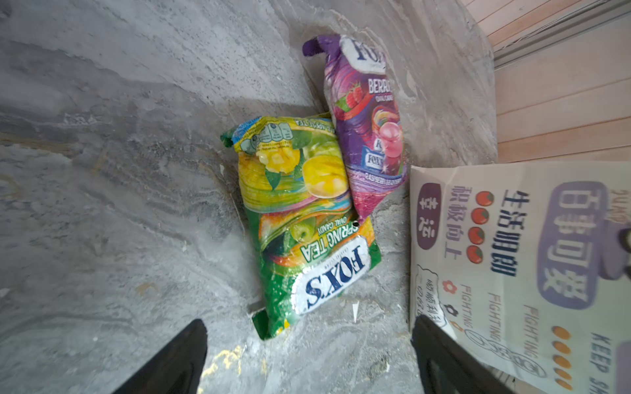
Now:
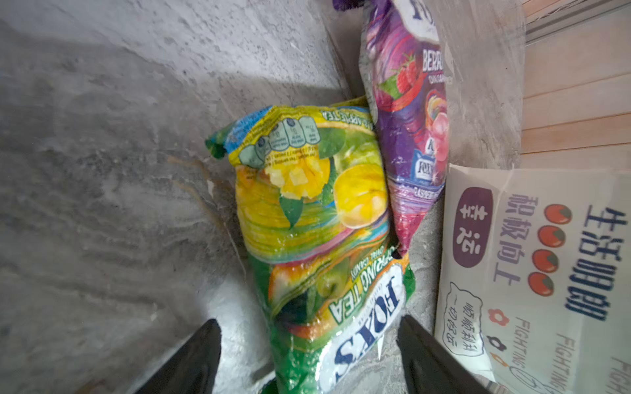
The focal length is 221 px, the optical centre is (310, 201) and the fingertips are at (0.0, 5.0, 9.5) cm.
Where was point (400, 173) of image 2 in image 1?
[353, 162]
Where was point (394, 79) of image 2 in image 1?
[344, 98]
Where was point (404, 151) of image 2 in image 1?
[354, 147]
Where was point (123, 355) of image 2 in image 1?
[165, 270]
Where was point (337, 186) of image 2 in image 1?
[304, 167]
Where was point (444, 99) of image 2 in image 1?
[394, 113]
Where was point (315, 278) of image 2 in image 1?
[290, 225]
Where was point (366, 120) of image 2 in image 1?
[329, 127]
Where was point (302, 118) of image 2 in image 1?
[281, 123]
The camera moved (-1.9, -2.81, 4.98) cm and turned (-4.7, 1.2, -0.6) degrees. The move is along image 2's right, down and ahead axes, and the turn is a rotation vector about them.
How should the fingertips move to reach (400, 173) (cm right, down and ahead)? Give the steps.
Same point in image 1: (353, 162)
Lens distortion: small
Corrected for the turn = (353, 162) rotated by (4.7, -1.2, 0.6) degrees = (349, 144)
Parallax in x = 349 - 400 = -51 px
Pixels from centre = 349 - 310 = 39 px
Depth = (focal length · move right - pixels from centre · move ahead) / parallax = (221 · (-1.9) - 39 · 4.98) / (-51) = (-419.9 - 194.22) / (-51) = -614.12 / (-51) = 12.0 cm
Right of the camera = (x - centre x) · depth / focal length = (400 - 310) · 12.0 / 221 = 4.9 cm
Down from the camera = (y - centre y) · depth / focal length = (173 - 201) · 12.0 / 221 = -1.5 cm
From the fingertips = (right, down, depth) - fingertips = (4.9, -1.5, 12.0) - (0.0, 5.0, 9.5) = (4.9, -6.5, 2.5) cm
Between the fingers? no
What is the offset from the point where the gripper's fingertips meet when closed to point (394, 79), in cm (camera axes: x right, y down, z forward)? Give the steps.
Same point in image 1: (344, 98)
Lens distortion: small
Corrected for the turn = (344, 98) rotated by (4.7, -1.2, 0.6) degrees = (342, 76)
Parallax in x = 342 - 394 = -52 px
Pixels from centre = 342 - 310 = 32 px
Depth = (focal length · move right - pixels from centre · move ahead) / parallax = (221 · (-1.9) - 32 · 4.98) / (-52) = (-419.9 - 159.36) / (-52) = -579.26 / (-52) = 11.1 cm
Right of the camera ≈ 4.2 cm
Down from the camera ≈ -5.8 cm
From the fingertips = (right, down, depth) - fingertips = (4.2, -5.8, 11.1) - (0.0, 5.0, 9.5) = (4.2, -10.8, 1.6) cm
Between the fingers? no
